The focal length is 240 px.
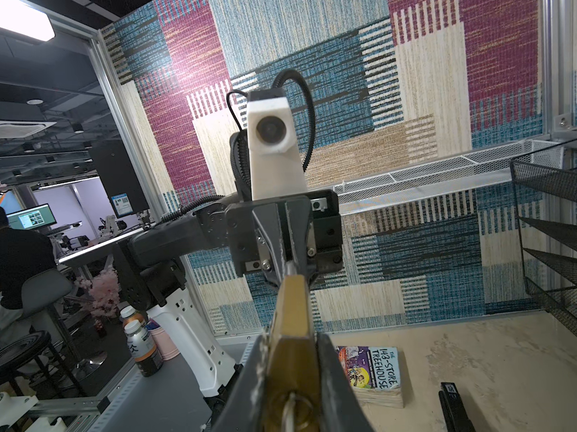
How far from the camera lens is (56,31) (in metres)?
0.575

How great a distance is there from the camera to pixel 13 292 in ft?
6.418

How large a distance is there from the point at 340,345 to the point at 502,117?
2.180ft

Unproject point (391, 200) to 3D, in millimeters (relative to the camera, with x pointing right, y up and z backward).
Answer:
(241, 34, -564)

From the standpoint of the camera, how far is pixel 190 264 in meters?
0.826

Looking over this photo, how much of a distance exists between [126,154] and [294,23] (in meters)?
0.663

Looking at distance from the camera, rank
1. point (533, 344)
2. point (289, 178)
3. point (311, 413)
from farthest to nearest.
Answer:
point (533, 344) > point (289, 178) > point (311, 413)

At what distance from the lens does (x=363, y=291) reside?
0.731 metres

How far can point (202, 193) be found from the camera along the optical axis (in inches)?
28.90

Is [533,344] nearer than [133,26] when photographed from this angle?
Yes

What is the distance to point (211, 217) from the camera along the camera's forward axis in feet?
1.032

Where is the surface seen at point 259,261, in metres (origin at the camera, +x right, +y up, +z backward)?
(-0.026, -0.038, -0.218)

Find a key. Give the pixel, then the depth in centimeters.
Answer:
[289, 411], 6.2 centimeters

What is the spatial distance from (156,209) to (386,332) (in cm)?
75.7

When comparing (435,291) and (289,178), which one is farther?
(435,291)

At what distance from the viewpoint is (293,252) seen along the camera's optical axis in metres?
0.159

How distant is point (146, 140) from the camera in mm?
723

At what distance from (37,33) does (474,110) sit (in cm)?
95.9
